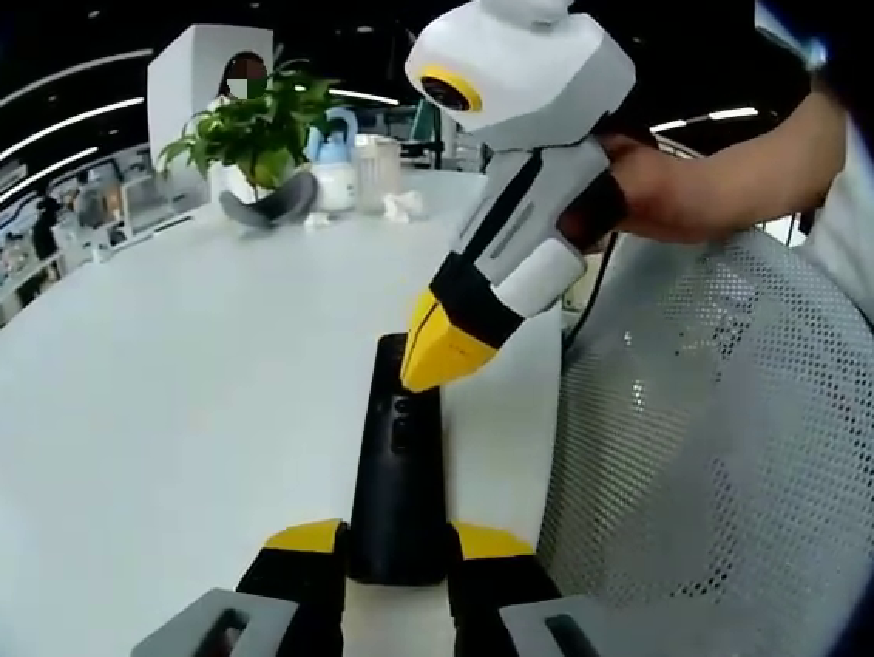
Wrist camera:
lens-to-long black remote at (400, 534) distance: 4 inches
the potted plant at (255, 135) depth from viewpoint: 17 inches
